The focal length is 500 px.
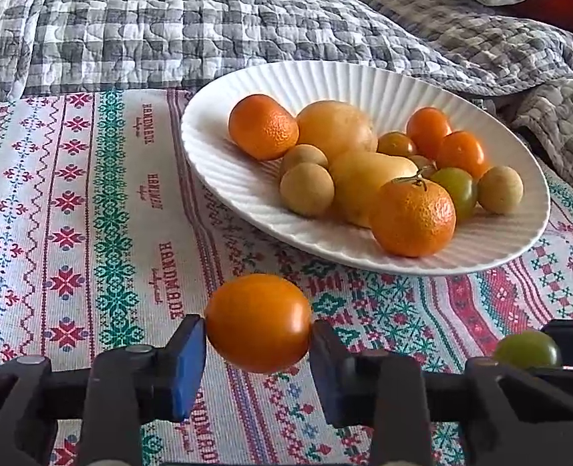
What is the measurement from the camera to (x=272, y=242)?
9.53 inches

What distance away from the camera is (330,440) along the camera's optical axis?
17.9 cm

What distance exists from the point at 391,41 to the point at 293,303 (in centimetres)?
32.1

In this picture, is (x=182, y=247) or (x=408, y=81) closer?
(x=182, y=247)

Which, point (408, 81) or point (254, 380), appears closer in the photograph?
point (254, 380)

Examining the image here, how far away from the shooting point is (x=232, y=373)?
199mm

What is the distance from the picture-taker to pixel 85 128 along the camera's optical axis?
0.311 metres

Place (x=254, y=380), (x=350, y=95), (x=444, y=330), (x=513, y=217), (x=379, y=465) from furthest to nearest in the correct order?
(x=350, y=95), (x=513, y=217), (x=444, y=330), (x=254, y=380), (x=379, y=465)

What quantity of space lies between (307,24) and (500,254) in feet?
0.864

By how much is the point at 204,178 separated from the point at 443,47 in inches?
14.16

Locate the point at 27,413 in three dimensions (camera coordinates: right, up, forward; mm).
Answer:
(-44, -32, 74)

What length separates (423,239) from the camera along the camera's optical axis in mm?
203

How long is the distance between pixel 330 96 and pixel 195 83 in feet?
0.329

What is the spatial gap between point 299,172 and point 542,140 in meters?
0.247

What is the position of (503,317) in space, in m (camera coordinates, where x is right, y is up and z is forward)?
(0.112, -0.044, 0.237)

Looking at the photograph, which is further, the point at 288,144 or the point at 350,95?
the point at 350,95

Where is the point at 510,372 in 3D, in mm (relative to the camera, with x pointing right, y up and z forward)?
(46, -29, 92)

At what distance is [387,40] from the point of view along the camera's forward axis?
1.303ft

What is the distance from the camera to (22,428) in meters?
0.069

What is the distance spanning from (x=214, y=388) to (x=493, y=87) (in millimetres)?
348

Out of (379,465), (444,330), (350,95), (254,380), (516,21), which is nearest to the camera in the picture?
(379,465)

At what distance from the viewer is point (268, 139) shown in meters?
0.257

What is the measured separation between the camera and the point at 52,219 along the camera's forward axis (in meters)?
0.241
